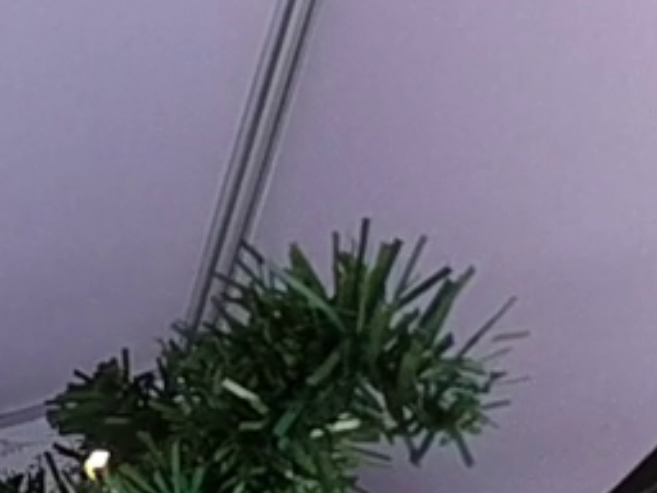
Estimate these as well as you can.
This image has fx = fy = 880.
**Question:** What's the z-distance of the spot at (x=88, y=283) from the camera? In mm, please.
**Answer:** Roughly 798 millimeters.

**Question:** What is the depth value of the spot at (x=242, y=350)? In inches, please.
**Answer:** Roughly 7.1 inches.

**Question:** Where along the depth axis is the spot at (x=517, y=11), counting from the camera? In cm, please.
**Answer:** Roughly 71.8 centimeters.

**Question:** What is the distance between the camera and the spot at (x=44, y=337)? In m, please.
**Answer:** Roughly 0.780 meters.

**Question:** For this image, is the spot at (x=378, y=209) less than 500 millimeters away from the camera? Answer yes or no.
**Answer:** No.

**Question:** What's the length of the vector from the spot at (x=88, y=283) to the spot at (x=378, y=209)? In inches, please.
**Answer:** Roughly 11.1 inches.

